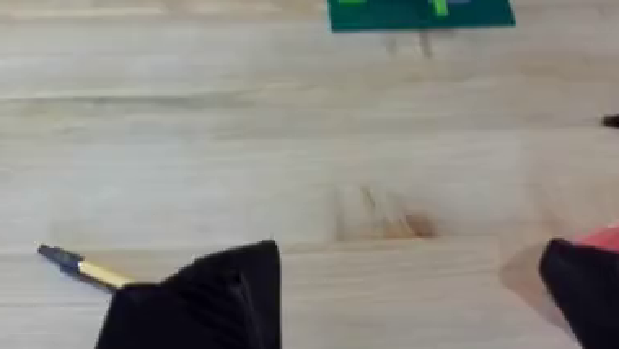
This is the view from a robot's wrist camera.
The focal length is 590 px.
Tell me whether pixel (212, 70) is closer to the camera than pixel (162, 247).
Nope.
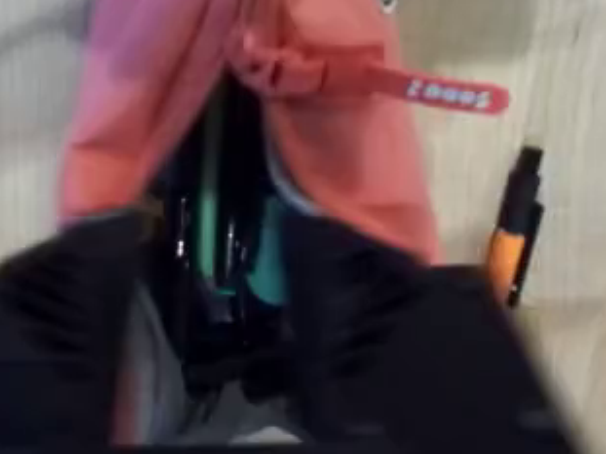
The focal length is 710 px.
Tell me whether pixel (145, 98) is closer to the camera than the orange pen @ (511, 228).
Yep.
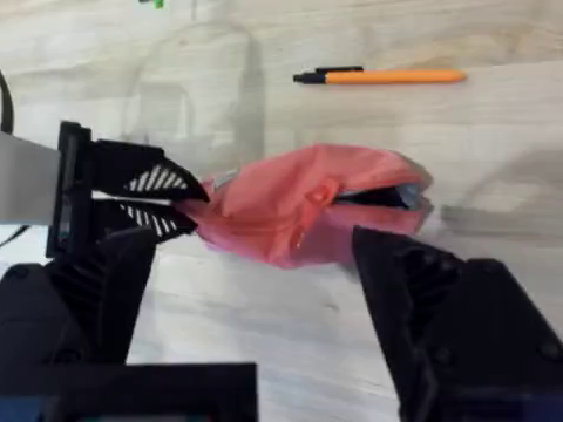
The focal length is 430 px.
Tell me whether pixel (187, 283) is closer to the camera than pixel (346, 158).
Nope.
